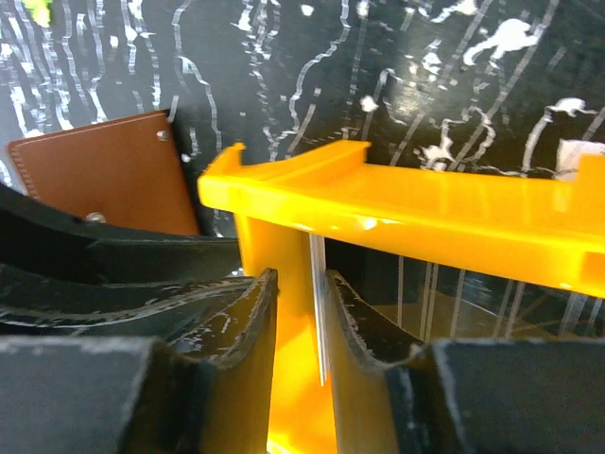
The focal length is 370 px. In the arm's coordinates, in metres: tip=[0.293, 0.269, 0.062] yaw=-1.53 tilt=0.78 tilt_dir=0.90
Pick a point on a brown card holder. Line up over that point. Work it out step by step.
Brown card holder: pixel (114, 169)
Where the gripper would land: (359, 240)
Offset right in the picture ≈ -0.143 m
Offset up in the picture ≈ 0.025 m
Picture right, in the arm's axes = (cos(yaw), sin(yaw)) = (cos(-1.53), sin(-1.53)) = (0.041, -0.999)
Picture up, in the arm's axes = (-sin(yaw), cos(yaw)) = (0.999, 0.041)
Move = offset right × picture right + offset up × picture up = -0.143 × (0.041, -0.999) + 0.025 × (0.999, 0.041) = (0.019, 0.144) m
New position = tip + move = (0.293, 0.269) + (0.019, 0.144) = (0.312, 0.413) m
Length of the move = √(0.019² + 0.144²) = 0.145 m
Lined up to begin with (within 0.02 m)? 0.145 ≥ 0.02, so no
